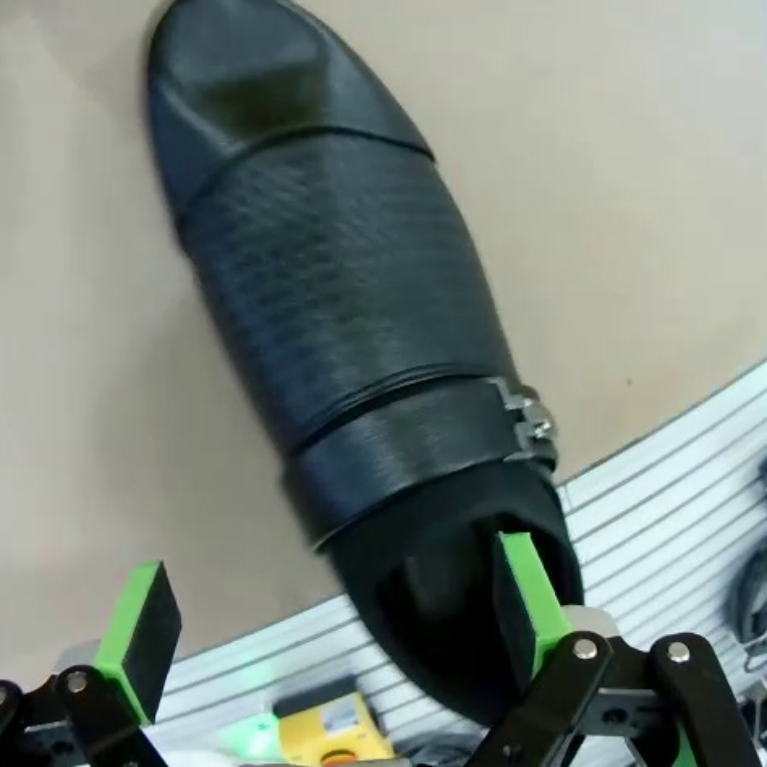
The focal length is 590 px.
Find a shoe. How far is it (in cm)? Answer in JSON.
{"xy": [337, 308], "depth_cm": 14.9}
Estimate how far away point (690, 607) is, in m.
0.496
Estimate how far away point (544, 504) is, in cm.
14.6
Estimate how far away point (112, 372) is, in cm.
20.8
